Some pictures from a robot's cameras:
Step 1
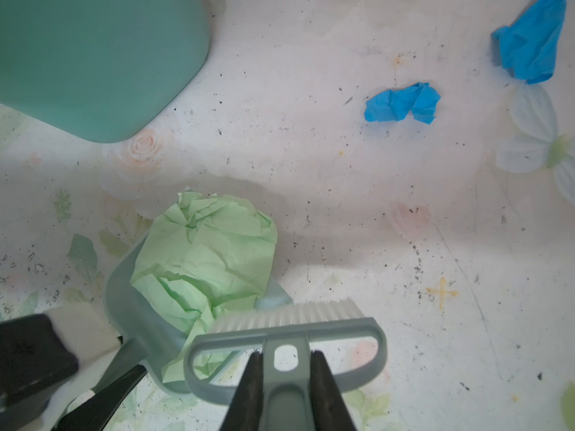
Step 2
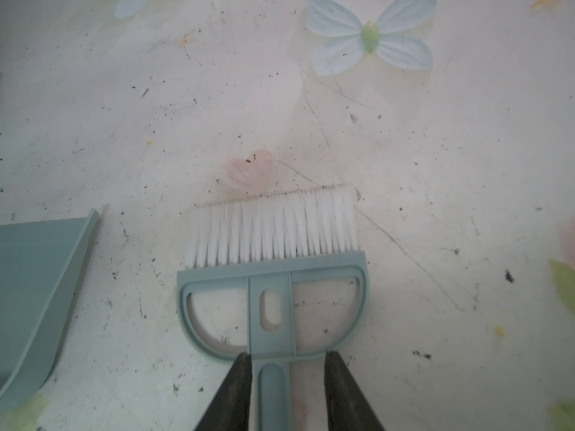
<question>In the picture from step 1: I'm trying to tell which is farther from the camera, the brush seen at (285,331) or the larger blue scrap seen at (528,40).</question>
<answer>It's the larger blue scrap.</answer>
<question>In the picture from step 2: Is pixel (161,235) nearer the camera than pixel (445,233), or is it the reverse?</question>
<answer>Closer: pixel (445,233)</answer>
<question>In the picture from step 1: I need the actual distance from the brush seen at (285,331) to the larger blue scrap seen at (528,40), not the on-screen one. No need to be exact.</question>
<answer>Just about 318 mm.</answer>
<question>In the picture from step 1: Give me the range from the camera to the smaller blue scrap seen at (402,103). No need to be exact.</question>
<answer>The smaller blue scrap seen at (402,103) sits about 228 mm away.</answer>
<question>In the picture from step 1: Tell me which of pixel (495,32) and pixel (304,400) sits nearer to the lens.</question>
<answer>Pixel (304,400), by the look of it.</answer>
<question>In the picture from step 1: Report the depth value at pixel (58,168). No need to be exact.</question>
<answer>Roughly 275 mm.</answer>
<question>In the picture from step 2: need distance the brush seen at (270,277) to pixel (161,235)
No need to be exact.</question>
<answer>About 79 mm, straight-line.</answer>
